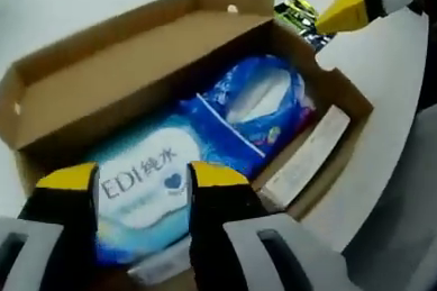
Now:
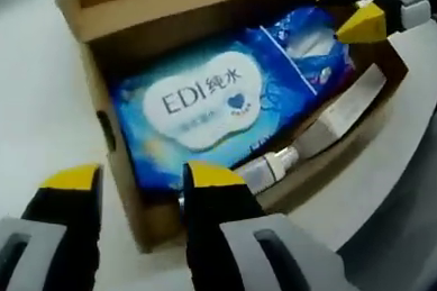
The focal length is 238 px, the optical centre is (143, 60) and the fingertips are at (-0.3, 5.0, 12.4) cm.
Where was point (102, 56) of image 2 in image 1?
[38, 153]
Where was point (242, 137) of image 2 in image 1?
[180, 215]
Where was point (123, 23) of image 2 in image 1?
[55, 123]
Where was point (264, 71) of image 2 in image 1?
[204, 142]
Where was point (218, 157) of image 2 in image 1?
[159, 235]
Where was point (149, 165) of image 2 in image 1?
[99, 244]
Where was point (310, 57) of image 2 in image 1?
[254, 120]
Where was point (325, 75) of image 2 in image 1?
[273, 135]
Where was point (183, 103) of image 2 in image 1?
[121, 188]
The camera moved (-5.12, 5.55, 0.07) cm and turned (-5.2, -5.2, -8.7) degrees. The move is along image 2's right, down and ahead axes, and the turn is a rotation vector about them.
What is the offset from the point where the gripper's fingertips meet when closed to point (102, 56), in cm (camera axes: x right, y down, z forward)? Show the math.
In image 1: (38, 153)
Lens distortion: too large to triangulate
Estimated depth ≈ 19.3 cm
Right of the camera = (x - centre x) × depth / focal length = (102 - 143) × 19.3 / 238 = -3.3 cm
Down from the camera = (y - centre y) × depth / focal length = (56 - 60) × 19.3 / 238 = -0.3 cm
From the fingertips = (right, down, depth) - fingertips = (-3.3, -0.3, 19.3) - (-0.3, 5.0, 12.4) = (-3.0, -5.3, 6.9) cm
Between the fingers? no
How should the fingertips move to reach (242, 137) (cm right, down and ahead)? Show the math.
In image 1: (180, 215)
Lens distortion: too large to triangulate
Estimated depth ≈ 17.6 cm
Right of the camera ≈ 8.1 cm
Down from the camera ≈ 6.4 cm
From the fingertips = (right, down, depth) - fingertips = (8.1, 6.4, 17.6) - (-0.3, 5.0, 12.4) = (8.4, 1.4, 5.2) cm
Between the fingers? no
